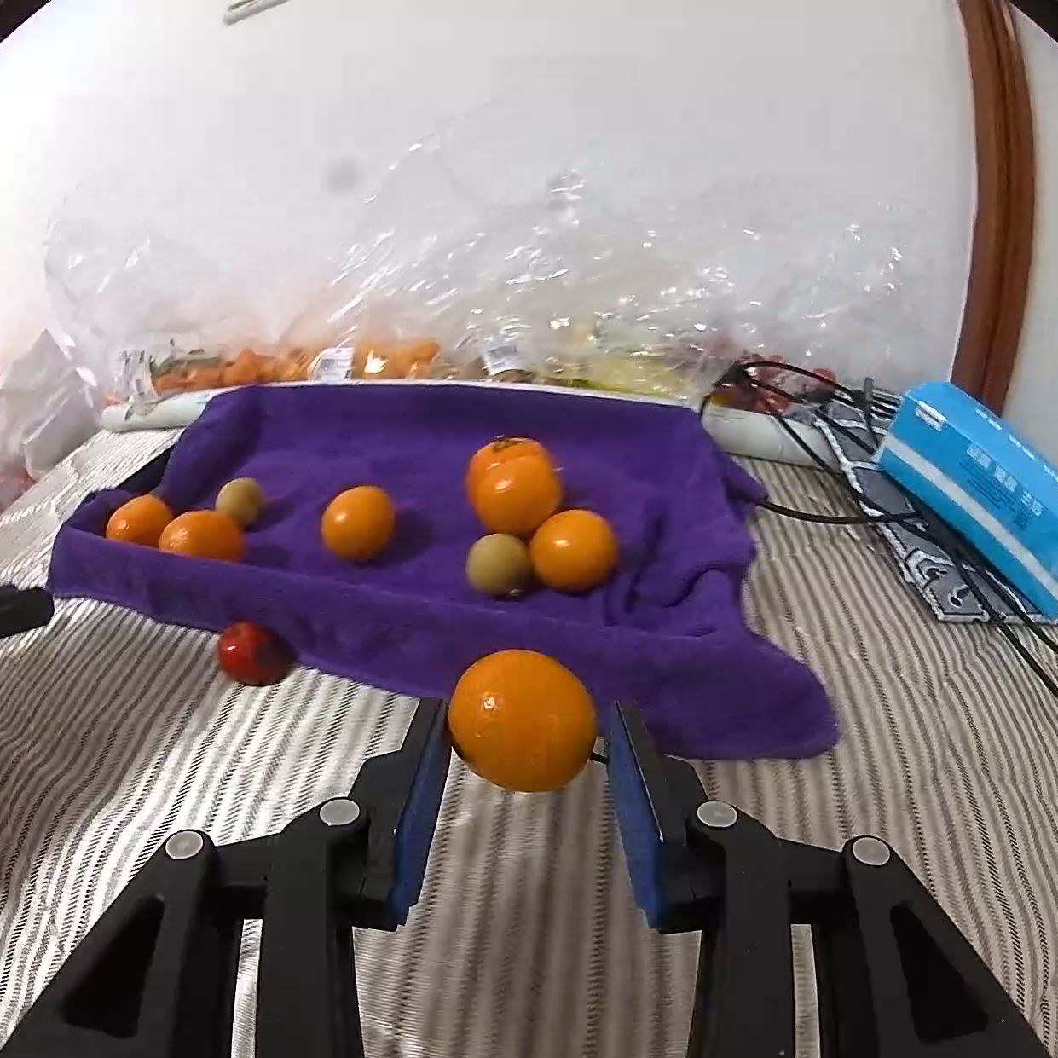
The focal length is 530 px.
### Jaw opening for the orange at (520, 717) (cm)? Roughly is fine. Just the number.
3

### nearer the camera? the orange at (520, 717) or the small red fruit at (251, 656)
orange

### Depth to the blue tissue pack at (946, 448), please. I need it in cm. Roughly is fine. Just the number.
22

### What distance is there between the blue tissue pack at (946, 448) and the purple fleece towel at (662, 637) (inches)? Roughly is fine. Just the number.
9

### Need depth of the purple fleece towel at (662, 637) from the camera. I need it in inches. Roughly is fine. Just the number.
6

